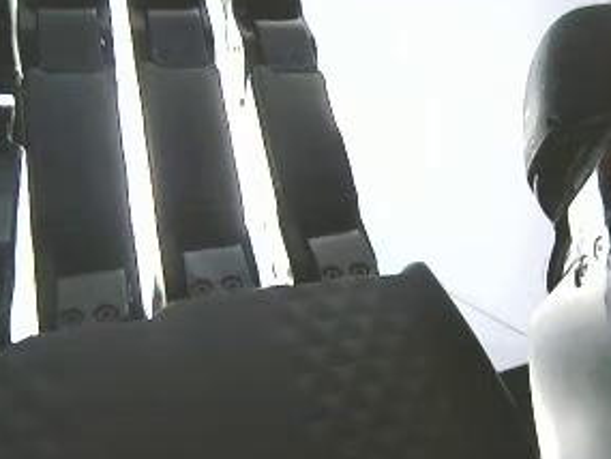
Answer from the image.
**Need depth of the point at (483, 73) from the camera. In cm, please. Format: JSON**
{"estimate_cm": 26.3}

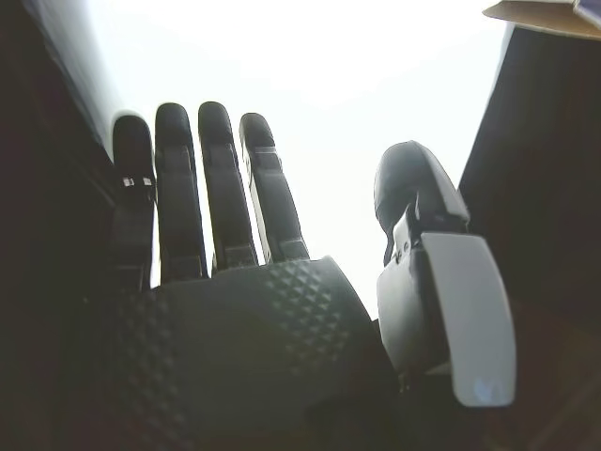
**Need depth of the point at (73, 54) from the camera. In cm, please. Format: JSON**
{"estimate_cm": 22.5}

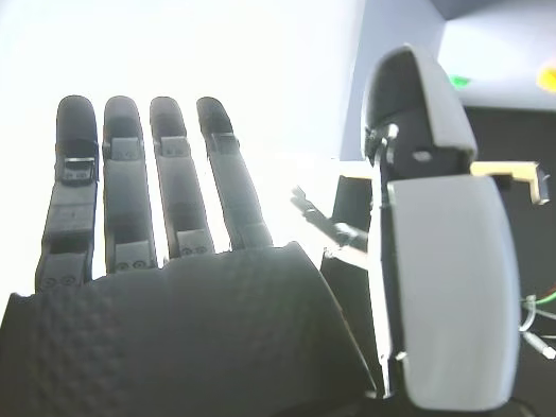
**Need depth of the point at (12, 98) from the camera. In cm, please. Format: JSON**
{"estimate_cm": 31.6}

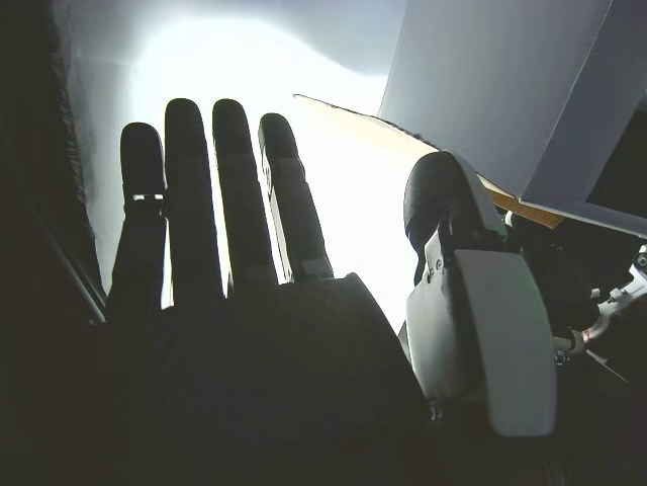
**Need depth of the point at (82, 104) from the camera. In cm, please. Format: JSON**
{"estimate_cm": 24.9}

